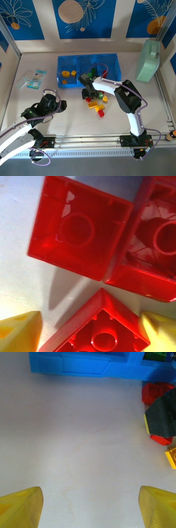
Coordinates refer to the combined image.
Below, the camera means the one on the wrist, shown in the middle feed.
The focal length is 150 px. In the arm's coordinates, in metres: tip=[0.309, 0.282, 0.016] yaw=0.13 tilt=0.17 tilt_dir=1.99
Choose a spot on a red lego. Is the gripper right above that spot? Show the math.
Red lego: at (97, 329)
Going straight down, the gripper lands at: (90, 318)
Error right in the picture: about 0.005 m
Error up in the picture: about 0.005 m, after correcting for the viewing angle (in raw pixels, the point is below the landing spot)
Picture right, in the arm's axes = (cos(yaw), sin(yaw)) = (cos(0.13), sin(0.13)) = (0.992, 0.130)
Picture up, in the arm's axes = (-sin(yaw), cos(yaw)) = (-0.130, 0.992)
Move = error right * picture right + error up * picture up = 0.005 * (0.992, 0.130) + 0.005 * (-0.130, 0.992) = (0.004, 0.006) m
Goal = tip + move = (0.309, 0.282) + (0.004, 0.006) = (0.313, 0.288) m
Distance to move = sqrt(0.004^2 + 0.006^2) = 0.007 m
Lined up (within 0.02 m)? 0.007 < 0.02, so yes
